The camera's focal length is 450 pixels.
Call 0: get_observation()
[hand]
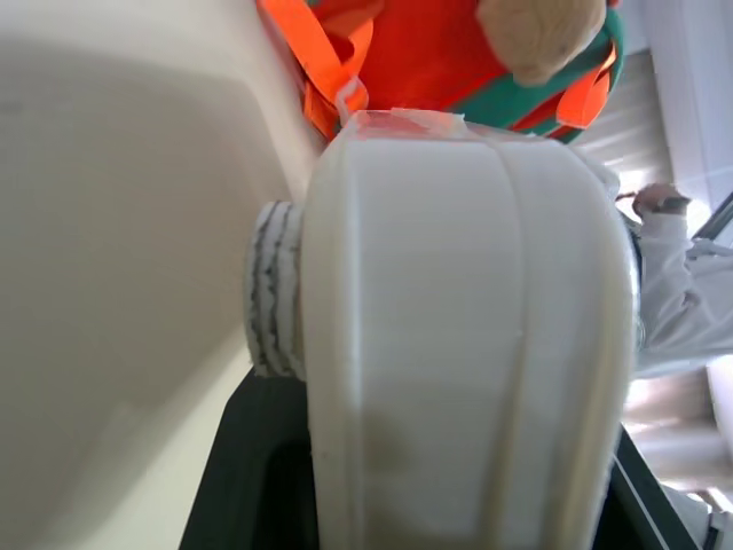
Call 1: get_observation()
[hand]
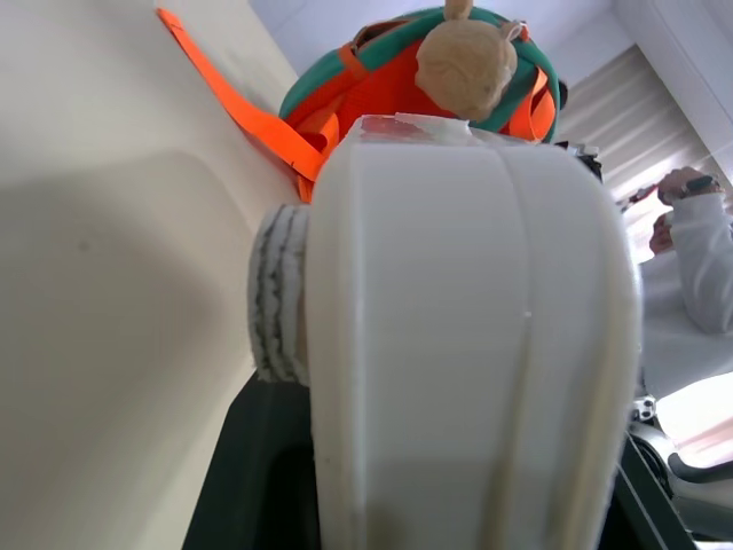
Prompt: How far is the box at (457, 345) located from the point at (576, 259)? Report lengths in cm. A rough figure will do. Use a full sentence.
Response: The estimated distance from the point at (576, 259) to the box at (457, 345) is 2 cm.

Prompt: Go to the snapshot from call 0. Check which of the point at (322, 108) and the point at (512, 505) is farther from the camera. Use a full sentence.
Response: Between the point at (322, 108) and the point at (512, 505), the greater distance from the camera belongs to the point at (322, 108).

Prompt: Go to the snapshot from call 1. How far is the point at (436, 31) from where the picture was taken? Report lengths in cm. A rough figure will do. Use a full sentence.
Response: The camera is separated from the point at (436, 31) by 35 cm.

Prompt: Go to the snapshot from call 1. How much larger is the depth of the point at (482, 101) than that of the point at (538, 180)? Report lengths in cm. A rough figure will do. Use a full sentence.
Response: The range offset of the point at (482, 101) beyond the point at (538, 180) is 29 cm.

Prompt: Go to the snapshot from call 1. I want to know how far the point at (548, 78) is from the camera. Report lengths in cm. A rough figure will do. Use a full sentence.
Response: The range from the camera to the point at (548, 78) is 36 cm.

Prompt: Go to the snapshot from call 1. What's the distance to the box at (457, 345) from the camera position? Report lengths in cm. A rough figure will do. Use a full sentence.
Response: Along the camera's viewing axis, the box at (457, 345) is 5 cm out.

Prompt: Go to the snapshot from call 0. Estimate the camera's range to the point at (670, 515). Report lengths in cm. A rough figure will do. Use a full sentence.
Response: Seen from the camera, the point at (670, 515) lies at a depth of 6 cm.

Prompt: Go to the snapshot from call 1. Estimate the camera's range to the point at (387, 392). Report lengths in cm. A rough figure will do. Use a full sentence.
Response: The z-distance from the camera to the point at (387, 392) is 5 cm.

